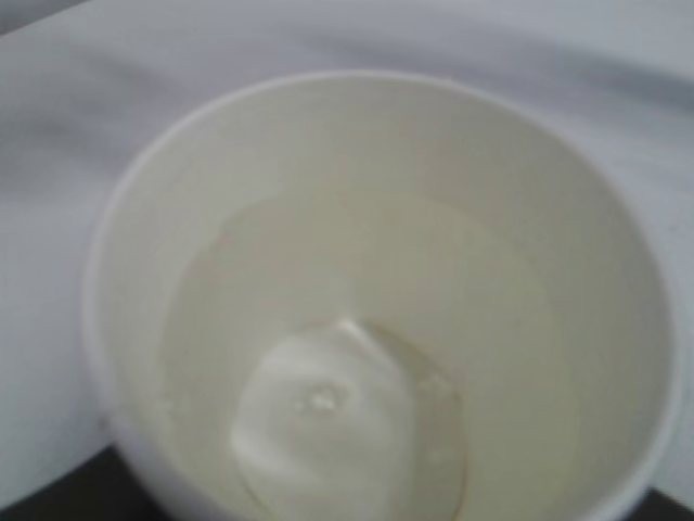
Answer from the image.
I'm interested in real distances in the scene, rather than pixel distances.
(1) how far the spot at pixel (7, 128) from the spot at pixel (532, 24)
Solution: It's about 38.3 cm.
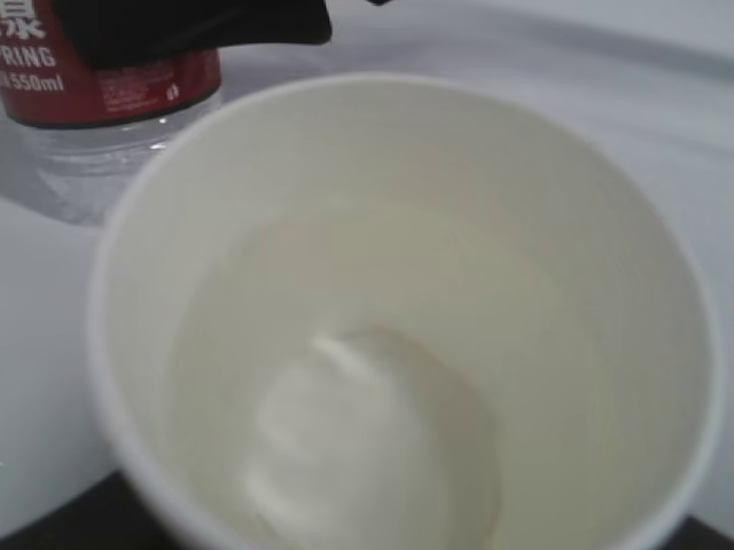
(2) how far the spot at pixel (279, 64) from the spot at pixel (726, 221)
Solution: It's about 23.2 cm.
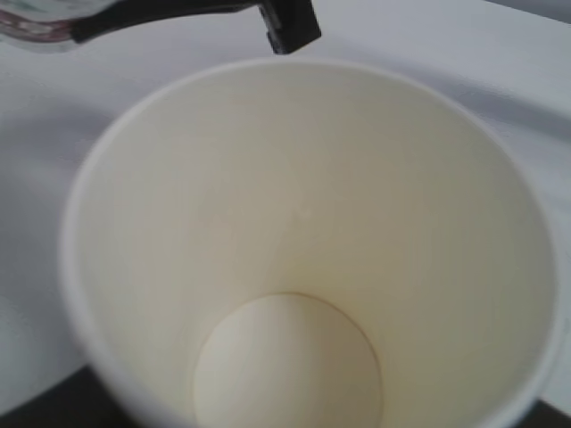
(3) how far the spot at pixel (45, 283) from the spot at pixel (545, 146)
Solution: It's about 36.4 cm.
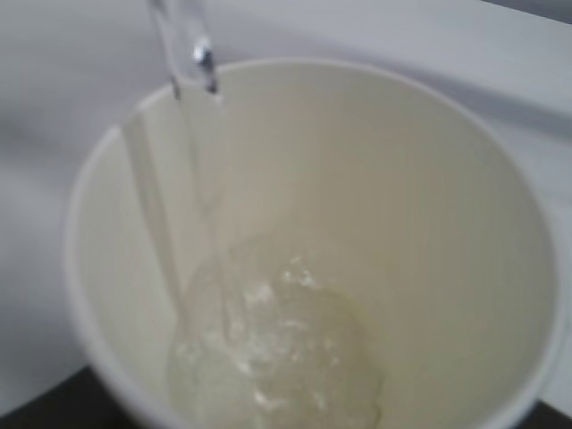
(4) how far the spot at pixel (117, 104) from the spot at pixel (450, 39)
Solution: It's about 36.2 cm.
